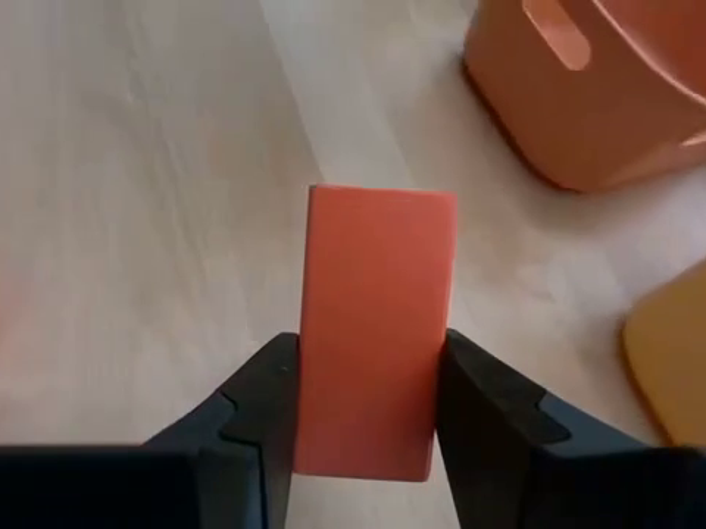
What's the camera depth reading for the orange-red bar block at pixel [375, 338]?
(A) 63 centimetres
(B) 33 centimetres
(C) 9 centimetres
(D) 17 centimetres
C
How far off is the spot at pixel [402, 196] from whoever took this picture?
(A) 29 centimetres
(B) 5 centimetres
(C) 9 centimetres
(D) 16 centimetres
C
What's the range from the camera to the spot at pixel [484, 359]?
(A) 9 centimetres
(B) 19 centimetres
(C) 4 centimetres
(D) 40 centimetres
A
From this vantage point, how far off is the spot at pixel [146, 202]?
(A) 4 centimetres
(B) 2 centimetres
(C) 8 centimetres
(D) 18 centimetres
D
